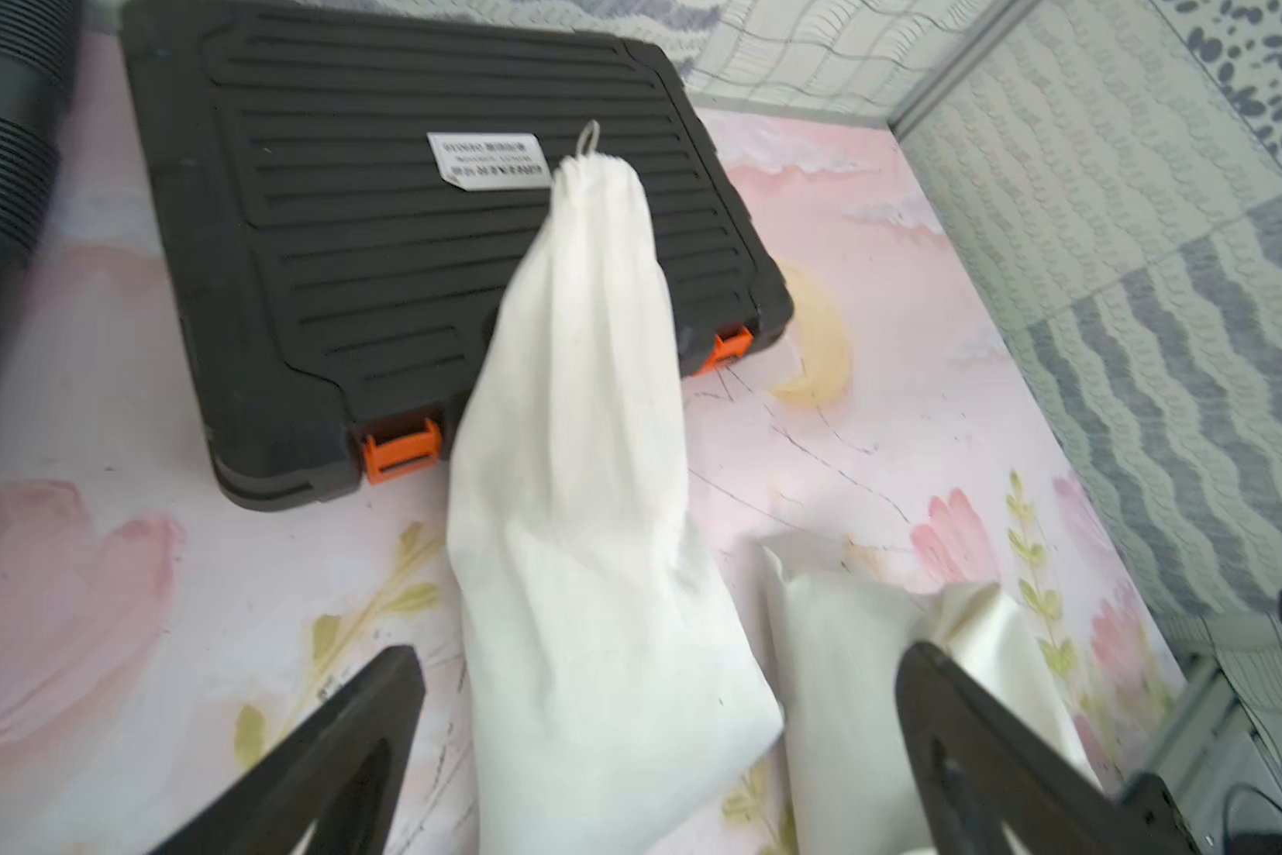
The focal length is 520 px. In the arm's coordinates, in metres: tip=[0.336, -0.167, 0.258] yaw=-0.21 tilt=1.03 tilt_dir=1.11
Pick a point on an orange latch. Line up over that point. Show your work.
Orange latch: pixel (391, 459)
Where the gripper would land: (513, 685)
Error right in the picture ≈ -0.070 m
Error up in the picture ≈ 0.093 m
Picture right, in the arm's axes = (cos(yaw), sin(yaw)) = (cos(-0.21), sin(-0.21)) = (0.978, -0.208)
Picture up, in the arm's axes = (-sin(yaw), cos(yaw)) = (0.208, 0.978)
Move = error right × picture right + error up × picture up = -0.070 × (0.978, -0.208) + 0.093 × (0.208, 0.978) = (-0.049, 0.106) m
Goal = tip + move = (0.336, -0.167) + (-0.049, 0.106) = (0.287, -0.061) m
Distance to move = √((-0.049)² + 0.106²) = 0.117 m
Lined up before moving (within 0.02 m)? 0.117 ≥ 0.02, so no
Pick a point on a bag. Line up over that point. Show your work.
Bag: pixel (624, 705)
Where the gripper would land: (513, 685)
Error right in the picture ≈ 0.046 m
Error up in the picture ≈ -0.008 m
Picture right, in the arm's axes = (cos(yaw), sin(yaw)) = (cos(-0.21), sin(-0.21)) = (0.978, -0.208)
Picture up, in the arm's axes = (-sin(yaw), cos(yaw)) = (0.208, 0.978)
Move = error right × picture right + error up × picture up = 0.046 × (0.978, -0.208) + (-0.008) × (0.208, 0.978) = (0.043, -0.017) m
Goal = tip + move = (0.336, -0.167) + (0.043, -0.017) = (0.379, -0.184) m
Distance to move = √(0.043² + (-0.017)²) = 0.046 m
Lined up before moving (within 0.02 m)? 0.046 ≥ 0.02, so no
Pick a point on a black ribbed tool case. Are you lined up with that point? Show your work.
Black ribbed tool case: pixel (339, 265)
Where the gripper would land: (513, 685)
Error right in the picture ≈ -0.112 m
Error up in the picture ≈ 0.175 m
Picture right, in the arm's axes = (cos(yaw), sin(yaw)) = (cos(-0.21), sin(-0.21)) = (0.978, -0.208)
Picture up, in the arm's axes = (-sin(yaw), cos(yaw)) = (0.208, 0.978)
Move = error right × picture right + error up × picture up = -0.112 × (0.978, -0.208) + 0.175 × (0.208, 0.978) = (-0.073, 0.194) m
Goal = tip + move = (0.336, -0.167) + (-0.073, 0.194) = (0.263, 0.027) m
Distance to move = √((-0.073)² + 0.194²) = 0.207 m
Lined up (within 0.02 m)? 0.207 ≥ 0.02, so no
